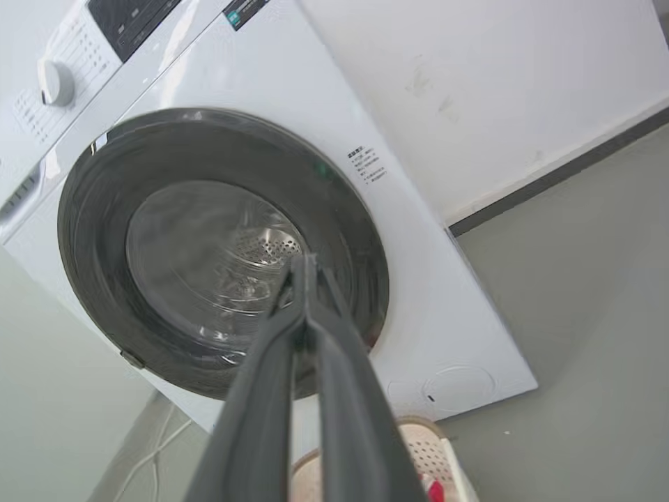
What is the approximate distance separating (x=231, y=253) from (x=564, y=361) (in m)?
0.604

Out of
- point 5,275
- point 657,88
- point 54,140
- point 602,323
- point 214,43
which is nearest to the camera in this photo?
point 214,43

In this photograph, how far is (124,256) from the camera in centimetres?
50.9

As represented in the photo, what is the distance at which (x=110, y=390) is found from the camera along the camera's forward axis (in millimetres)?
1229

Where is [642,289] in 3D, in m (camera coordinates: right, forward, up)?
(0.546, 0.648, -0.069)

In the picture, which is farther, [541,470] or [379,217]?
[541,470]

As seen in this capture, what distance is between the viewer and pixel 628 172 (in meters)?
0.896

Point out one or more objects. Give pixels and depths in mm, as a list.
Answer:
- control dial (55,82): 383 mm

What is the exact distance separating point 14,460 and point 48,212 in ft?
3.108

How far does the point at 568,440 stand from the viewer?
1.749ft

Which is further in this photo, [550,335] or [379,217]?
[550,335]

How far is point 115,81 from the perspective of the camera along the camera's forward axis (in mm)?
392

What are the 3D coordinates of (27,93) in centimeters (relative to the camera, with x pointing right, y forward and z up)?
(-41.0, 40.8, 21.1)

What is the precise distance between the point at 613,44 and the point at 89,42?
1.110 meters

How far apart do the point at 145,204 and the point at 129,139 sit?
0.362 ft

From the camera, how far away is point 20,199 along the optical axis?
0.470 meters

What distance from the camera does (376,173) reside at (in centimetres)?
42.5

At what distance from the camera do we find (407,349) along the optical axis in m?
0.559
